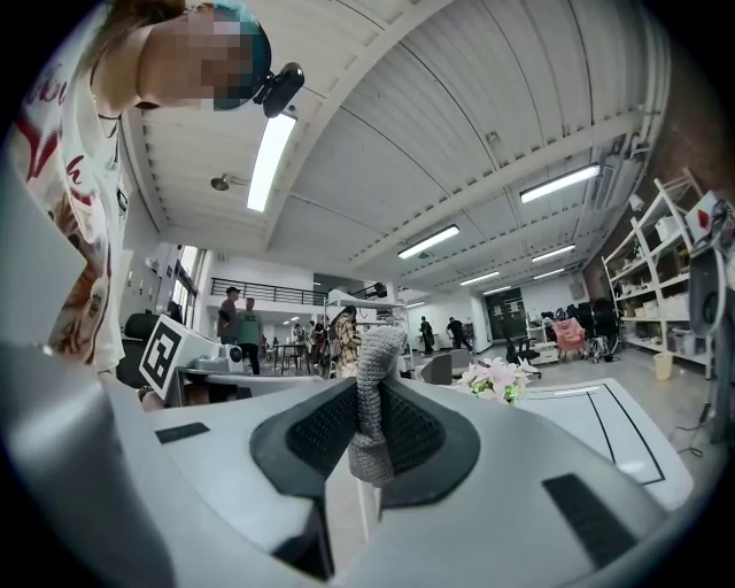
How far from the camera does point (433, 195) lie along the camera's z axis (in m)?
2.262

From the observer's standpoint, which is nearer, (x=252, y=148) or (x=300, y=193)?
(x=252, y=148)

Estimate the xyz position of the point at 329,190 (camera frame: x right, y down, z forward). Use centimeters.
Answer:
(-55.5, -136.2, 208.1)

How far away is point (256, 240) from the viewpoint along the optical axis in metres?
2.861

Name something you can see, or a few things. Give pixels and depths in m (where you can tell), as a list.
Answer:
- flowers [496, 380]: 0.343 m
- cloth [373, 403]

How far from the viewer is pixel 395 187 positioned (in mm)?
2118

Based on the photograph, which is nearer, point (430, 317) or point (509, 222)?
point (509, 222)

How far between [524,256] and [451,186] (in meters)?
4.237

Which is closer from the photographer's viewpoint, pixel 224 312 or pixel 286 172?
pixel 286 172

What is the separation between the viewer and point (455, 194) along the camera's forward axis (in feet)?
7.150

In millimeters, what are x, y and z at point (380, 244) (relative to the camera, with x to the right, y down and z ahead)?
(198, -962, 3375)

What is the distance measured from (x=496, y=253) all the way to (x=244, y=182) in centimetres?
561.1

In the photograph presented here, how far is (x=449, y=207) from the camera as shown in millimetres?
2285

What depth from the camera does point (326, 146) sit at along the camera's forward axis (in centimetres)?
146.9

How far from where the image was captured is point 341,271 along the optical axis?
13.579ft

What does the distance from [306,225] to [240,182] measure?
1.241 m

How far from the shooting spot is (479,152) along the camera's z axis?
149.8 centimetres

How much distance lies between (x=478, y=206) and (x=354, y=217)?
6.801 ft
